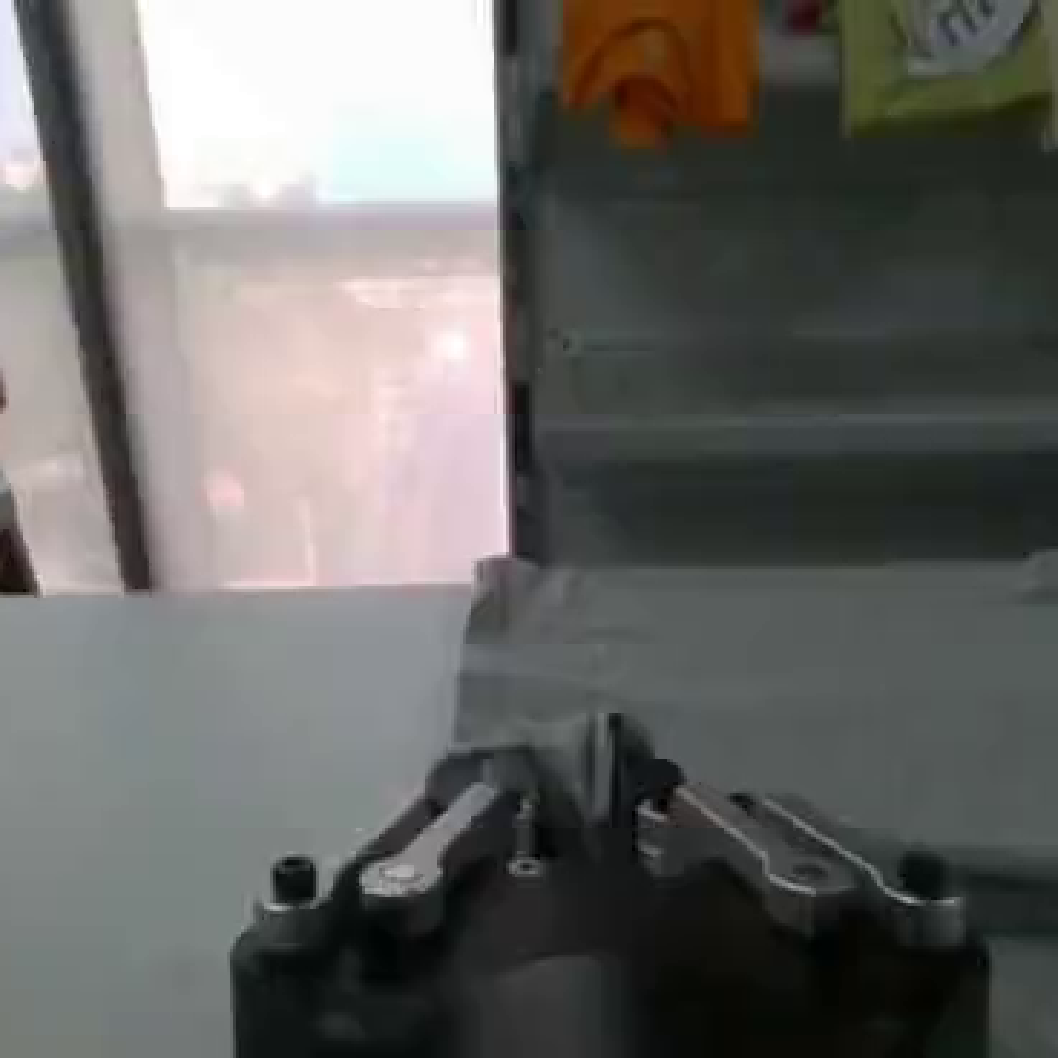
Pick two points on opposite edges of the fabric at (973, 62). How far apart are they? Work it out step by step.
True span ≈ 18.8 cm
Endpoints: (848, 66), (1049, 60)
Apparent span = √((1049 − 848)² + (66 − 60)²) = 201 px
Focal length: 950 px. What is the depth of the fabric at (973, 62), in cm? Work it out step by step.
Distance = focal length × true span / apparent span = 950 × 18.8 / 201 = 88.9 cm
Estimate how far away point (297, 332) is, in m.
1.576
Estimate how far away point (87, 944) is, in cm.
26.2
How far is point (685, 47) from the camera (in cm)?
87.0
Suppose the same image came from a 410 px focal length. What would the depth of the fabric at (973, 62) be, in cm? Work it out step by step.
Distance = focal length × true span / apparent span = 410 × 18.8 / 201 = 38.3 cm
